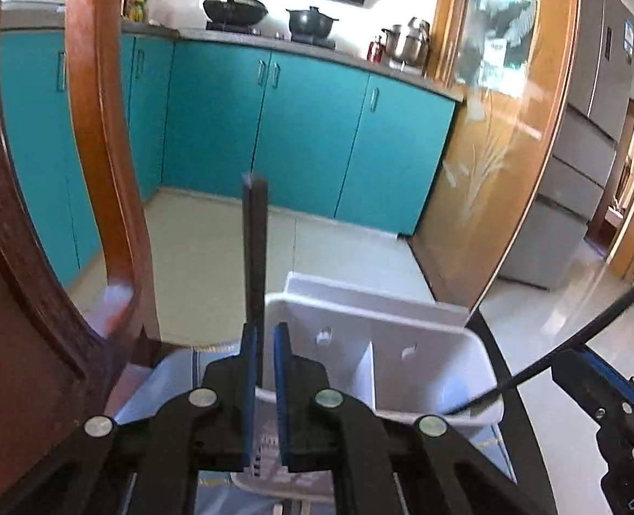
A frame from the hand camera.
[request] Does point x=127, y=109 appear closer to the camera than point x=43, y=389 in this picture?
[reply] no
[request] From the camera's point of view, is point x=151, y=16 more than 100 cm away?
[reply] yes
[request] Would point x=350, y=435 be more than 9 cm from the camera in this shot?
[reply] no
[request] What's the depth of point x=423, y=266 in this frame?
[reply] around 149.6 cm
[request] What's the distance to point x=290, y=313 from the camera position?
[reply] around 19.6 cm
